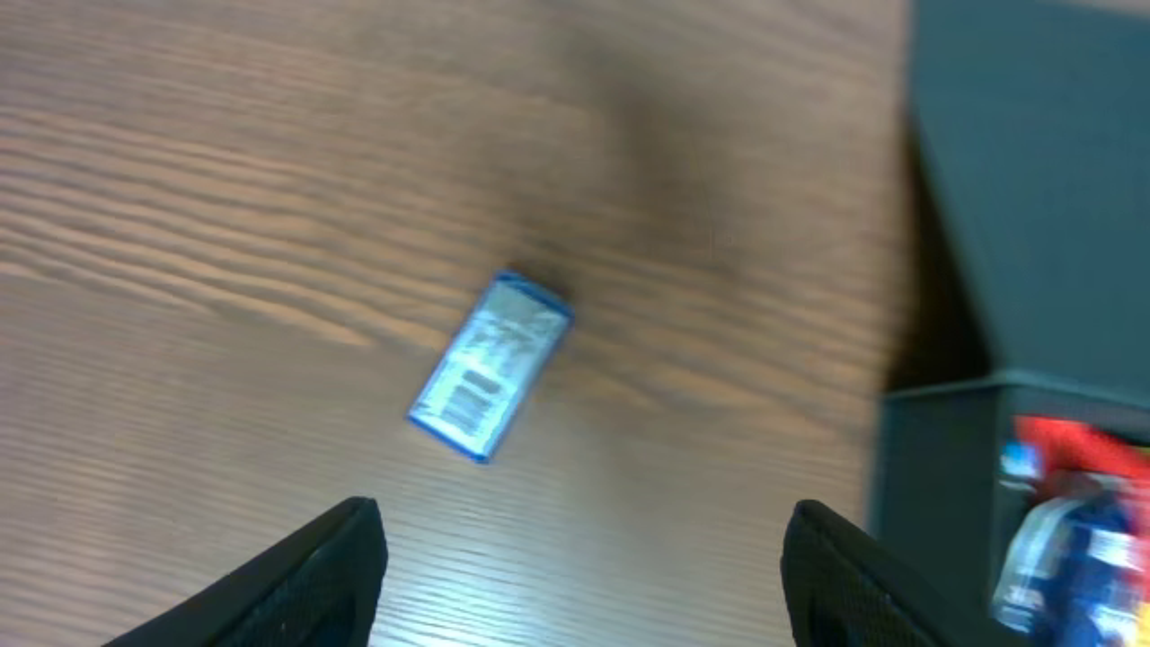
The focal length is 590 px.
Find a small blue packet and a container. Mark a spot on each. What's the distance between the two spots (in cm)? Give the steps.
Small blue packet: pixel (489, 365), depth: about 24.9 cm
Container: pixel (1052, 200), depth: about 26.4 cm
Difference across the image: about 26.5 cm
Depth difference = 26.4 - 24.9 = 1.5 cm
Total distance = sqrt(difference across the image^2 + depth difference^2) = sqrt(26.5^2 + 1.5^2) = 26.5 cm
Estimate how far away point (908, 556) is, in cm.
23.2
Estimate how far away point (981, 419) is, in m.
0.209
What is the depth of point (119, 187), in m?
0.280
